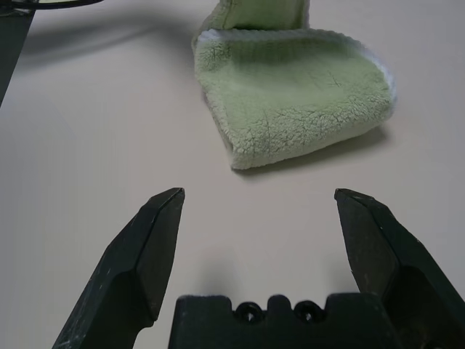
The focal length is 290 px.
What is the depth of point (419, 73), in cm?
31.1
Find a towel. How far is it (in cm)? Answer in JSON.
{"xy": [291, 89], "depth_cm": 22.4}
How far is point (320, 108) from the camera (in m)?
0.207
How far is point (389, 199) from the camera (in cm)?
20.3
